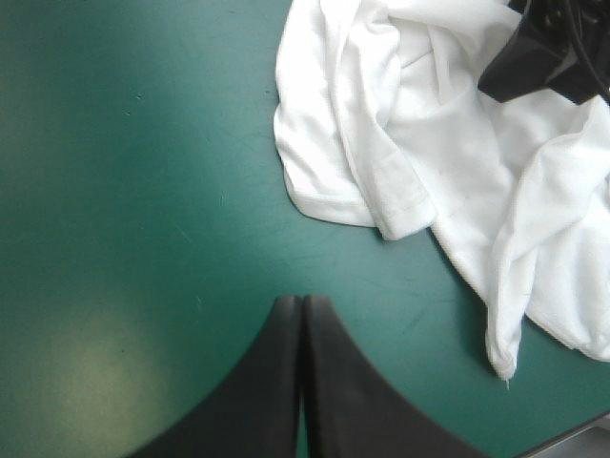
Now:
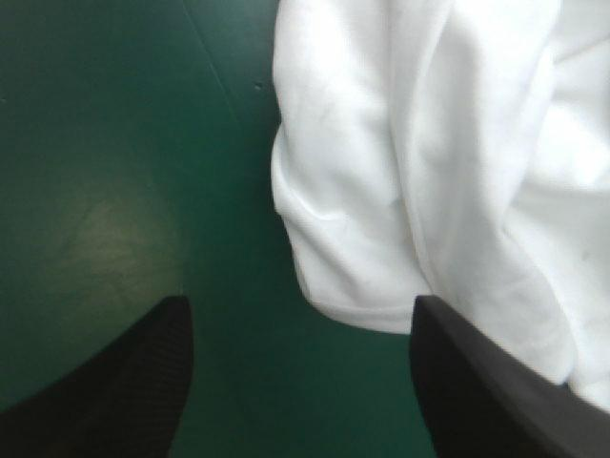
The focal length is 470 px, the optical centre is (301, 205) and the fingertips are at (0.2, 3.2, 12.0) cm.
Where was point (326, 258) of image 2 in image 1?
[301, 164]
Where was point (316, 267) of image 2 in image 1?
[296, 171]
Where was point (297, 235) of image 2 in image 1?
[286, 155]
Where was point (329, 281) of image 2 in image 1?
[303, 178]
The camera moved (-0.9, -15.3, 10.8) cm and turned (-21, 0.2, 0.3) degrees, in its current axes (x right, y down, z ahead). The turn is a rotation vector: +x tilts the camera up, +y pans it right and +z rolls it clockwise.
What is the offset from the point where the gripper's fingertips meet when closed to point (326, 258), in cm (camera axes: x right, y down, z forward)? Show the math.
In image 1: (301, 164)
Lens distortion: small
Corrected for the turn = (301, 164) rotated by (21, -0.2, -0.3) degrees = (299, -24)
Parallax in y = -24 - 258 = -282 px
Pixels from centre = -24 - 205 = -229 px
Depth = (focal length × move down - pixels from centre × move ahead) / parallax = (470 × (-15.3) - (-229) × 10.8) / (-282) = (-7191 - (-2473.2)) / (-282) = -4717.8 / (-282) = 16.7 cm
Right of the camera = (x - centre x) × depth / focal length = (326 - 301) × 16.7 / 470 = 0.9 cm
Down from the camera = (y - centre y) × depth / focal length = (258 - 205) × 16.7 / 470 = 1.9 cm
Offset = (right, down, depth) - fingertips = (0.9, 1.9, 16.7) - (0.2, 3.2, 12.0) = (0.7, -1.3, 4.7) cm
Between the fingers? no
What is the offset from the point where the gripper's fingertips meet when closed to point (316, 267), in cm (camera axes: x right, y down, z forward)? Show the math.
In image 1: (296, 171)
Lens distortion: small
Corrected for the turn = (296, 171) rotated by (21, -0.2, -0.3) degrees = (293, -16)
Parallax in y = -16 - 267 = -283 px
Pixels from centre = -16 - 205 = -221 px
Depth = (focal length × move down - pixels from centre × move ahead) / parallax = (470 × (-15.3) - (-221) × 10.8) / (-283) = (-7191 - (-2386.8)) / (-283) = -4804.2 / (-283) = 17.0 cm
Right of the camera = (x - centre x) × depth / focal length = (316 - 301) × 17.0 / 470 = 0.5 cm
Down from the camera = (y - centre y) × depth / focal length = (267 - 205) × 17.0 / 470 = 2.2 cm
Offset = (right, down, depth) - fingertips = (0.5, 2.2, 17.0) - (0.2, 3.2, 12.0) = (0.3, -1.0, 5.0) cm
Between the fingers? no
